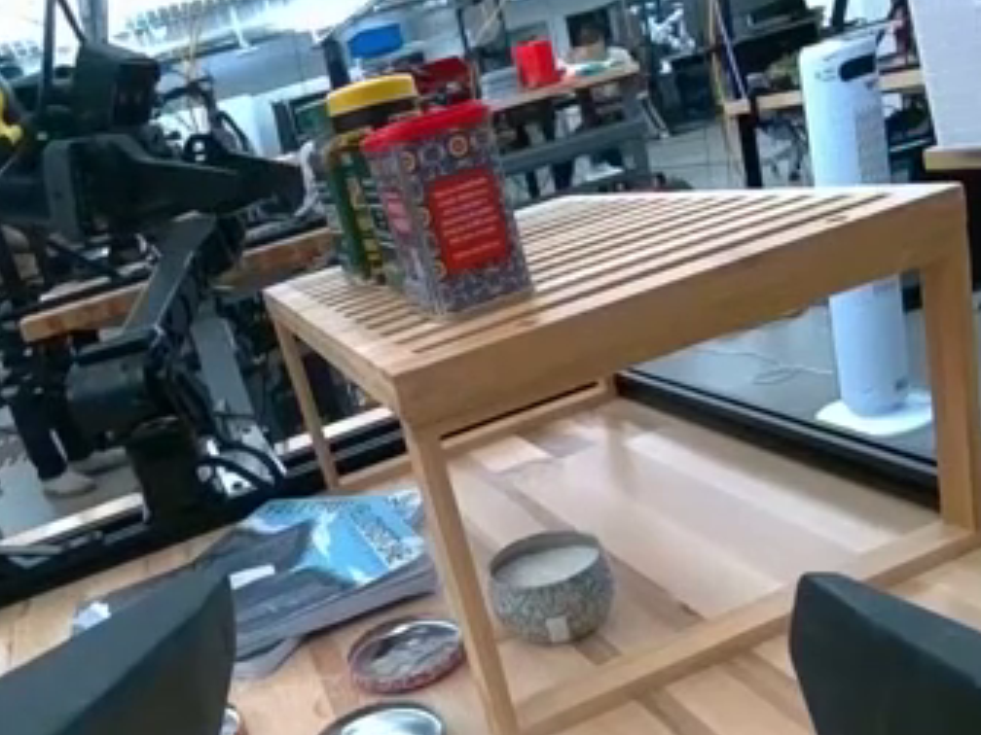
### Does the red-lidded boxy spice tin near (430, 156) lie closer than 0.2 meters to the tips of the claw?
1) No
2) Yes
1) No

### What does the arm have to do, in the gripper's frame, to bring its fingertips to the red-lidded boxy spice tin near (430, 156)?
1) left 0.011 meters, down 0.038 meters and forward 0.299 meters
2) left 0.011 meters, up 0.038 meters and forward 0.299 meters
2) left 0.011 meters, up 0.038 meters and forward 0.299 meters

